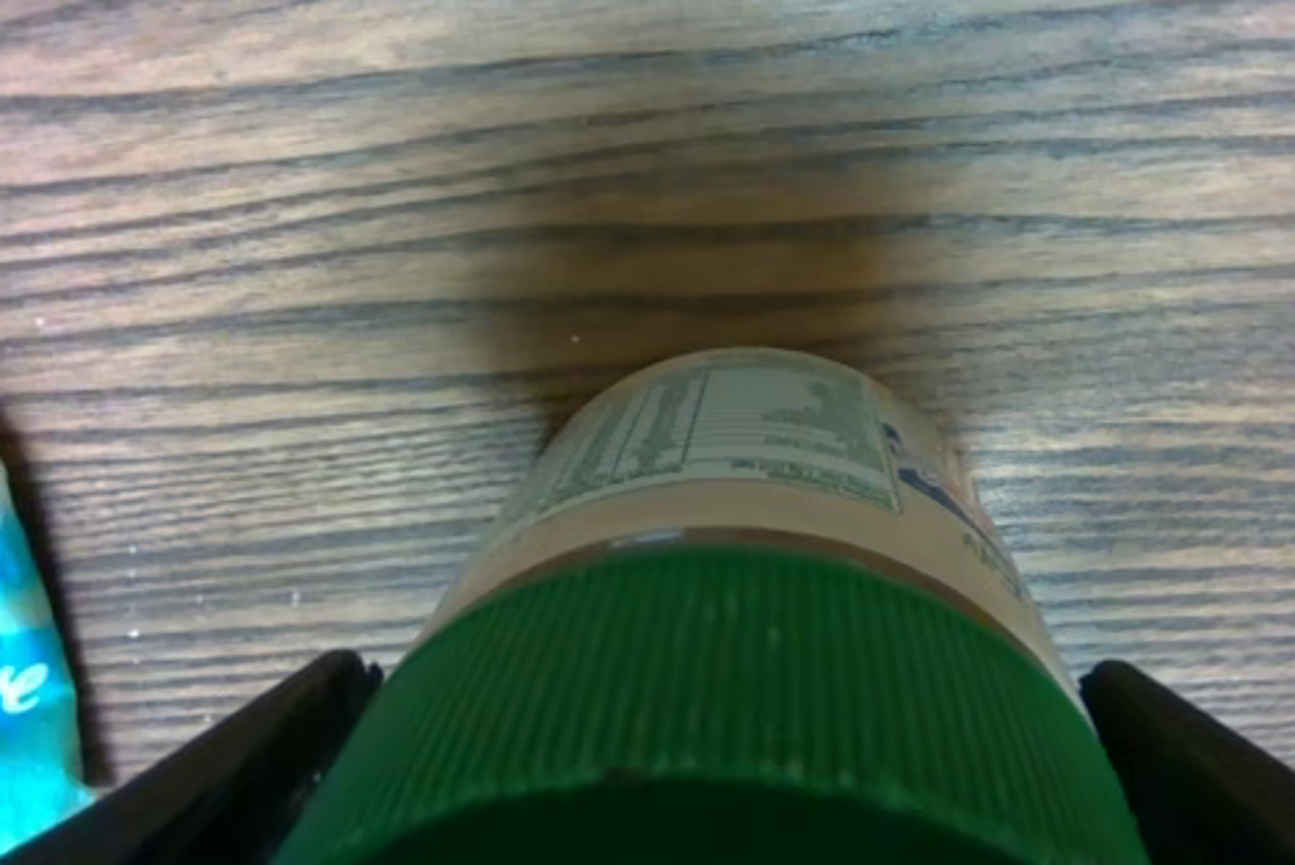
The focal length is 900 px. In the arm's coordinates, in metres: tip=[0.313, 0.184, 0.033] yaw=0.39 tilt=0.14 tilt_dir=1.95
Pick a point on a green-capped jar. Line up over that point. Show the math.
Green-capped jar: at (738, 473)
Spot straight below the gripper: (751, 533)
Offset right in the picture ~ -0.001 m
Offset up in the picture ~ 0.029 m
Picture right, in the arm's axes = (cos(yaw), sin(yaw)) = (cos(0.39), sin(0.39)) = (0.925, 0.380)
Picture up, in the arm's axes = (-sin(yaw), cos(yaw)) = (-0.380, 0.925)
Move = offset right * picture right + offset up * picture up = -0.001 * (0.925, 0.380) + 0.029 * (-0.380, 0.925) = (-0.012, 0.026) m
Goal = tip + move = (0.313, 0.184) + (-0.012, 0.026) = (0.301, 0.210) m
Length of the move = sqrt((-0.012)**2 + 0.026**2) = 0.029 m
Lined up already (within 0.02 m)? 0.029 >= 0.02, so no
